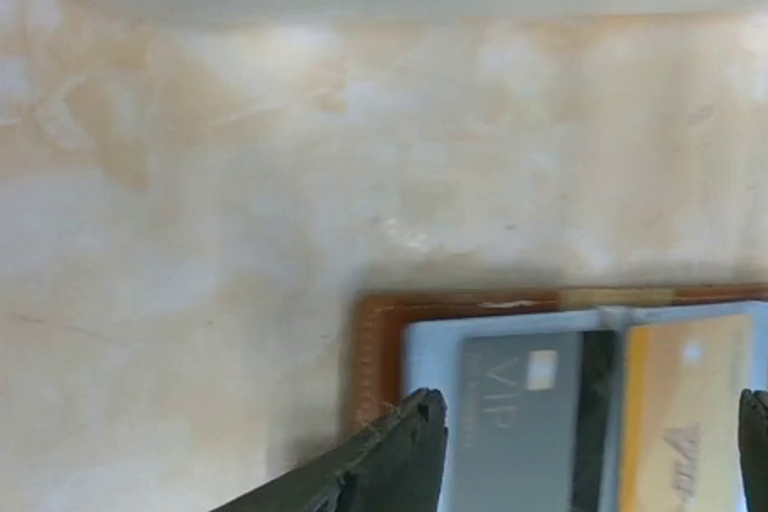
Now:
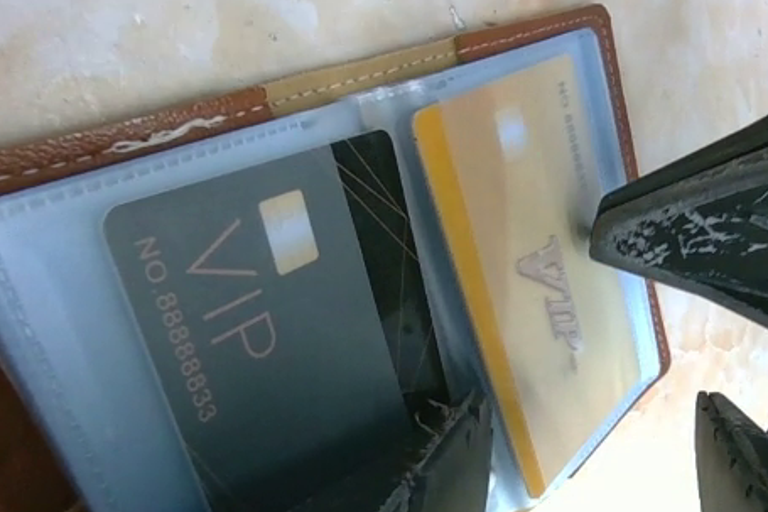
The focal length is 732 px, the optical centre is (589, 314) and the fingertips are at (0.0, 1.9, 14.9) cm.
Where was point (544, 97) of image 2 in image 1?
[723, 336]
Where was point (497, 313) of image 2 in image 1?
[640, 455]
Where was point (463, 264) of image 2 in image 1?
[630, 418]
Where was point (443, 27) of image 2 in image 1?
[677, 280]
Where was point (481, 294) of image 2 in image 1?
[634, 439]
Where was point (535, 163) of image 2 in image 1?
[702, 375]
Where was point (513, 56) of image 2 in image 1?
[710, 308]
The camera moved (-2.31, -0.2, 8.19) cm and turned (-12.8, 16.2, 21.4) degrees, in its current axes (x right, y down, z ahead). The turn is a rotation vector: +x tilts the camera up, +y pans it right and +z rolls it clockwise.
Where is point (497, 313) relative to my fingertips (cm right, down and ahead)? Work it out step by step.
Same point in image 1: (640, 455)
Lens distortion: too large to triangulate
Depth ≈ 14.7 cm
Right of the camera = (x − centre x) × depth ÷ focal length = (497 − 589) × 14.7 ÷ 732 = -1.8 cm
Down from the camera = (y − centre y) × depth ÷ focal length = (313 − 314) × 14.7 ÷ 732 = 0.0 cm
Offset = (right, down, depth) − fingertips = (-1.8, 0.0, 14.7) − (0.0, 1.9, 14.9) = (-1.8, -1.9, -0.2) cm
Between the fingers? maybe
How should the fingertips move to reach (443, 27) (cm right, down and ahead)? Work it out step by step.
Same point in image 1: (677, 280)
Lens distortion: small
With the camera's turn undone = (677, 280) rotated by (12.8, -16.2, -21.4) degrees = (421, 121)
Shift in y = 121 − 27 = 94 px
Pixels from centre = 121 − 314 = -193 px
Depth = (focal length × move down − pixels from centre × move ahead) ÷ shift = (732 × (-0.2) − (-193) × 8.19) ÷ 94 = (-146.4 − (-1580.67)) ÷ 94 = 1434.27 ÷ 94 = 15.3 cm
Right of the camera = (x − centre x) × depth ÷ focal length = (443 − 589) × 15.3 ÷ 732 = -3.1 cm
Down from the camera = (y − centre y) × depth ÷ focal length = (27 − 314) × 15.3 ÷ 732 = -6.0 cm
Offset = (right, down, depth) − fingertips = (-3.1, -6.0, 15.3) − (0.0, 1.9, 14.9) = (-3.1, -7.9, 0.4) cm
Between the fingers? no
